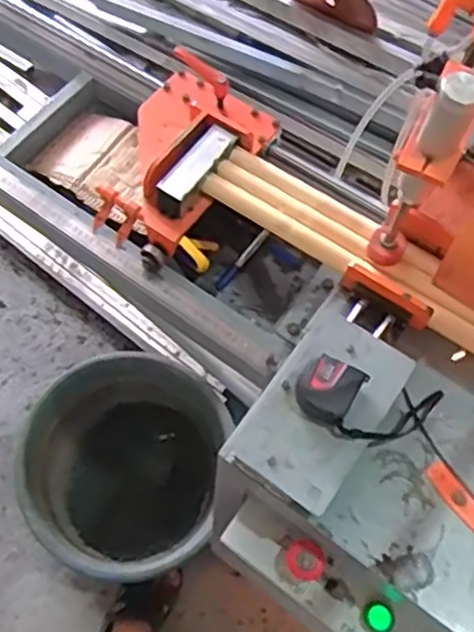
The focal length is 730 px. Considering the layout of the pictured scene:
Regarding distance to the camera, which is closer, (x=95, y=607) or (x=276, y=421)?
(x=276, y=421)

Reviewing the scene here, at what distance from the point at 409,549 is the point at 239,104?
0.607m

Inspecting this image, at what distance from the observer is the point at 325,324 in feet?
2.826

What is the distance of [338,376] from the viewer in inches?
30.79

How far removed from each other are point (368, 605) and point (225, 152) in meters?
0.551

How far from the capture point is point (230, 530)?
86.8cm

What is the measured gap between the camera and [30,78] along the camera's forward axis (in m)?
2.052

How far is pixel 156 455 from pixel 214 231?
623 mm

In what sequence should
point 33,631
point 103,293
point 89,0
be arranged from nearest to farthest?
point 33,631
point 103,293
point 89,0

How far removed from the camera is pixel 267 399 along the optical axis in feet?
2.682

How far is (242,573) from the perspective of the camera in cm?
141.0

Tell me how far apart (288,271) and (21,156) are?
1.456 ft

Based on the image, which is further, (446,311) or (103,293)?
(103,293)

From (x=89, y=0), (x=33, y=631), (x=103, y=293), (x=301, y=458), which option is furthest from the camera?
(x=89, y=0)

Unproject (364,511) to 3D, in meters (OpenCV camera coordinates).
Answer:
(0.127, 0.197, 0.795)

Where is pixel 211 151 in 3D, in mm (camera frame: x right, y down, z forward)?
(-33, -216, 943)

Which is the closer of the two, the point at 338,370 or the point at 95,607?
the point at 338,370

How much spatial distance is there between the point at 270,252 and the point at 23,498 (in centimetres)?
69.2

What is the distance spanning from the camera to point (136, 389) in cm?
150.5

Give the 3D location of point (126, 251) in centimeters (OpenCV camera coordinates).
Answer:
(-15.2, -8.8, 99.2)

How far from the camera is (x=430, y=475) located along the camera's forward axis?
0.812 meters

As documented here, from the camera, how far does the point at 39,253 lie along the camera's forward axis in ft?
5.579

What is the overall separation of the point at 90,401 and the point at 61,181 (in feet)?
1.847
